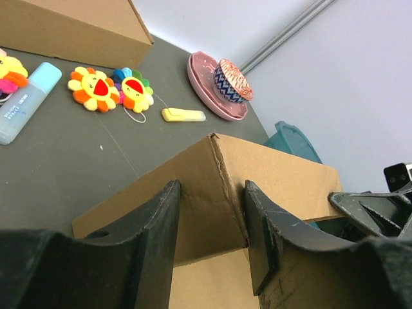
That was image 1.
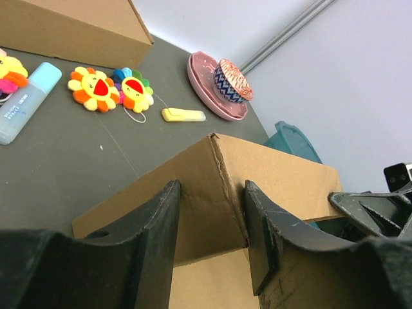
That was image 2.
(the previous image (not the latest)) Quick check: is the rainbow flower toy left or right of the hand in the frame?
Left
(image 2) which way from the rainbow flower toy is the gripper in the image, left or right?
Right
